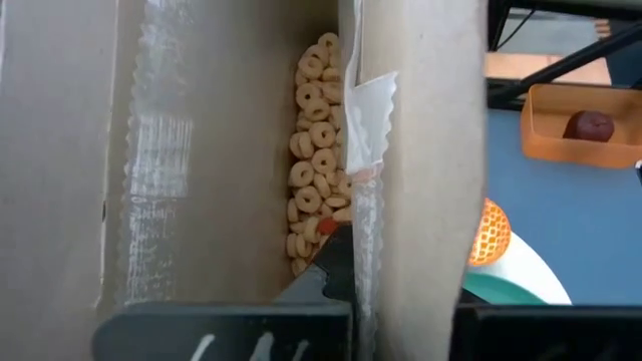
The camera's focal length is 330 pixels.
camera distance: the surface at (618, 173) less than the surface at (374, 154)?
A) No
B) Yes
A
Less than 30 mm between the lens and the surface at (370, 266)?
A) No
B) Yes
A
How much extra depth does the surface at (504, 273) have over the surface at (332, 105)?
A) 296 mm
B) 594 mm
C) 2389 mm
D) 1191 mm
A
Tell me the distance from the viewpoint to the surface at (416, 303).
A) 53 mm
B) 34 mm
A
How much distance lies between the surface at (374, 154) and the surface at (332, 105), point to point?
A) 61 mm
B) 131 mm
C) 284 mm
B
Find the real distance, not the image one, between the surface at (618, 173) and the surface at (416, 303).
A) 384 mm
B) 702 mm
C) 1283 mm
B
